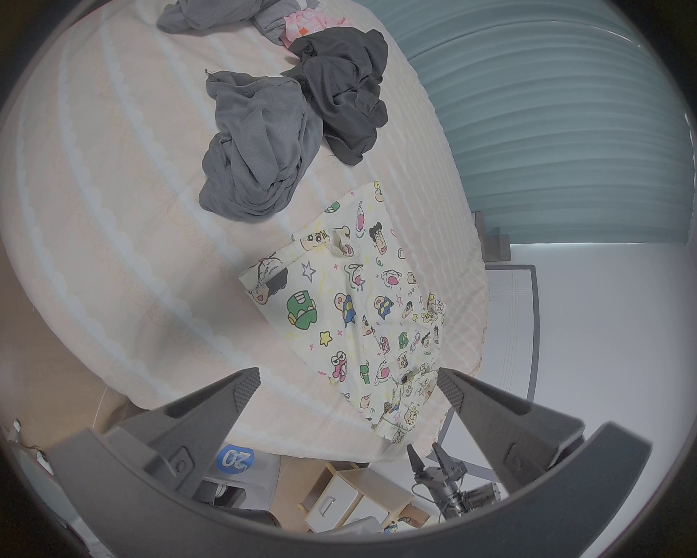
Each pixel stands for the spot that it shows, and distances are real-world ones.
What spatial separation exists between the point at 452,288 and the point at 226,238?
0.776m

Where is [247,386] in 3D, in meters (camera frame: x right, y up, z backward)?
(-0.048, -0.052, -0.076)

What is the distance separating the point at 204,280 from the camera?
0.525 ft

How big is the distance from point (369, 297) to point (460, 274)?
2.294ft

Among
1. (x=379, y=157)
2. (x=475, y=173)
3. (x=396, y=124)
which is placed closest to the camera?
(x=379, y=157)

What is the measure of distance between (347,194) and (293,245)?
0.137 m

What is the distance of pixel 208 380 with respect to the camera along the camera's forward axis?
155 mm

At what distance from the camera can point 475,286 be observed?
2.868 ft

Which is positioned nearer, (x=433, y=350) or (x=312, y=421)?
(x=312, y=421)

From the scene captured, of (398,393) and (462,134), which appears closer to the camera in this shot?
(398,393)

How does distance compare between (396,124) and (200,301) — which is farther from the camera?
(396,124)

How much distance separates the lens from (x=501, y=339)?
98.9cm

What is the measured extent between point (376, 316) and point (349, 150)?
0.956ft

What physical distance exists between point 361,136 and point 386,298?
28.8 centimetres

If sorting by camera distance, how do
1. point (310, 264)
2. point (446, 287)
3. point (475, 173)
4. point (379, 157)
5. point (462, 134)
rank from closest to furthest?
point (310, 264)
point (379, 157)
point (446, 287)
point (462, 134)
point (475, 173)

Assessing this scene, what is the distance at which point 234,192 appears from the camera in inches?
5.78

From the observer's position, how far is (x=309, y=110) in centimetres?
19.1

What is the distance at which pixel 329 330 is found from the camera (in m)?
0.265

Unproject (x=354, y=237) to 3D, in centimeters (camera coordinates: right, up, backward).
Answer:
(1.1, 6.8, -30.3)

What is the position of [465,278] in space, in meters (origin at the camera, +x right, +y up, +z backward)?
(0.589, 0.004, -0.850)

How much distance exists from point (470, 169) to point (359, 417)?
1689 mm

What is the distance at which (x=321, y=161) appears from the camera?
0.262m

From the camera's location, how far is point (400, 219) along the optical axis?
423mm
